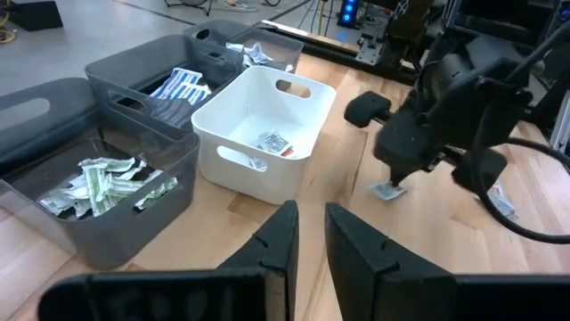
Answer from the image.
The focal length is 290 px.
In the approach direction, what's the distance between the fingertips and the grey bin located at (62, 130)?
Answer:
22.1 cm.
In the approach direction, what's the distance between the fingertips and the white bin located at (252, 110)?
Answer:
31.3 cm.
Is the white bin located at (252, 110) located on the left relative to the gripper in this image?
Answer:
Yes.
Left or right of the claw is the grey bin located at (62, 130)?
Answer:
Left.
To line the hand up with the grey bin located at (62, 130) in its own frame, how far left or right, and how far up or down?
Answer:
Left by 26.8 cm and down by 2.2 cm.
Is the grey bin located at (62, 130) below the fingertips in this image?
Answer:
No.
